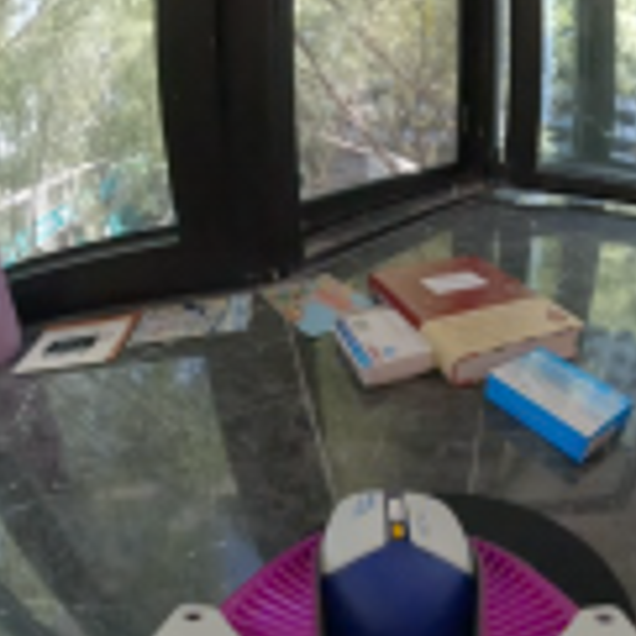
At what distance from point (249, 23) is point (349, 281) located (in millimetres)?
365

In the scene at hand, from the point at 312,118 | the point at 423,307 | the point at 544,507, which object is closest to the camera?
the point at 544,507

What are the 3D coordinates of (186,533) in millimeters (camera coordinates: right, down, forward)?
(-91, 136, 270)

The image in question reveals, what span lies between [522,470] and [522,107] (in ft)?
3.179

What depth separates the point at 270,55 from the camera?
493mm

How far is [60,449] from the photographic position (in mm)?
354

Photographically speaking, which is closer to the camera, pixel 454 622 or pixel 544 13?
pixel 454 622

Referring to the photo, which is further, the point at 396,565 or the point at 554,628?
the point at 396,565

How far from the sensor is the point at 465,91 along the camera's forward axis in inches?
39.03

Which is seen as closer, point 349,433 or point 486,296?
point 349,433

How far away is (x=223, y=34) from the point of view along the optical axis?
0.456 meters

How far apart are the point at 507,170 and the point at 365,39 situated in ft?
1.728

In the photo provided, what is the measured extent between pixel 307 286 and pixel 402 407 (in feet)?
0.924

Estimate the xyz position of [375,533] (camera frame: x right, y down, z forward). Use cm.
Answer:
(1.6, 6.3, 12.4)

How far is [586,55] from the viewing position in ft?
2.808

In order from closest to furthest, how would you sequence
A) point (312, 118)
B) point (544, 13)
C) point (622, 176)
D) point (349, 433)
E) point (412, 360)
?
point (349, 433)
point (412, 360)
point (312, 118)
point (544, 13)
point (622, 176)

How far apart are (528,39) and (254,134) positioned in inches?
30.91

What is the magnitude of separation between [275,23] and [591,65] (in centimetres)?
85.7

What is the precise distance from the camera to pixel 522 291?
475 mm

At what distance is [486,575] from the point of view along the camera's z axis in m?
0.108

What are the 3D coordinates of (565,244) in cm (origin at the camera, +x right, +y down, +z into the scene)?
(42.8, -14.1, 72.4)

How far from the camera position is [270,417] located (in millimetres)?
371

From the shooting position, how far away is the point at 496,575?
4.28 inches
